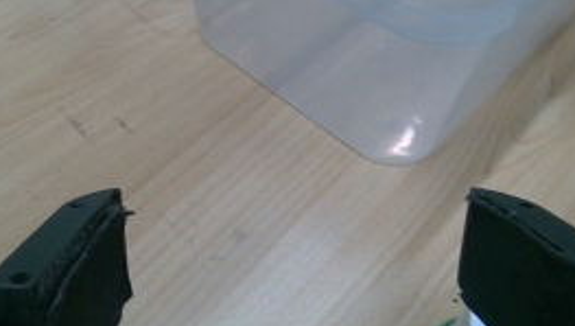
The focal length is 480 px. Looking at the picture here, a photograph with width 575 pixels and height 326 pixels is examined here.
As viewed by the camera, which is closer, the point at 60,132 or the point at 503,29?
the point at 503,29

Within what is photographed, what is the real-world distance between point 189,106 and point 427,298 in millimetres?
165

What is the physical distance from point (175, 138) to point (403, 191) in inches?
4.97

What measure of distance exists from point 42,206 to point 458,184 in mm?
216

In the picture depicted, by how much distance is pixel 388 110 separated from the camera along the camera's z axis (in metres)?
0.233

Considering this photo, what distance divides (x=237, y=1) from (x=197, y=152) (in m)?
0.083

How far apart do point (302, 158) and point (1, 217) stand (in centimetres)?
16.2

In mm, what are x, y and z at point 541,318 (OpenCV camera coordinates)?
(42, 26, 81)

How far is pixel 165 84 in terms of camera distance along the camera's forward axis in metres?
0.288

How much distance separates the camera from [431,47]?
0.637ft

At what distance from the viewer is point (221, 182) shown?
0.249m

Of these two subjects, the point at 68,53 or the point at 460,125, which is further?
the point at 68,53

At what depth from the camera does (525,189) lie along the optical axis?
0.251 metres

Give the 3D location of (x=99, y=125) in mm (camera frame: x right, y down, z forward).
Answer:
(-110, -22, 269)

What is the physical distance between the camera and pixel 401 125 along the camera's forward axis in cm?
23.7

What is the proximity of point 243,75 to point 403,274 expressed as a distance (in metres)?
0.151

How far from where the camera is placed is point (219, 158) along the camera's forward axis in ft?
0.847

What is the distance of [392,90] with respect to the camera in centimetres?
22.2

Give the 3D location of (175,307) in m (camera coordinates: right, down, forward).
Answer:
(-0.051, 0.066, 0.210)

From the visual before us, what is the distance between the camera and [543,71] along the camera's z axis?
0.978ft

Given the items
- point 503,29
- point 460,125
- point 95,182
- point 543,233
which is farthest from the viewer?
point 460,125

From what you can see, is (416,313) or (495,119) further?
(495,119)

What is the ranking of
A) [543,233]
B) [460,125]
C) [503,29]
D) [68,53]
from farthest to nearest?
[68,53]
[460,125]
[503,29]
[543,233]
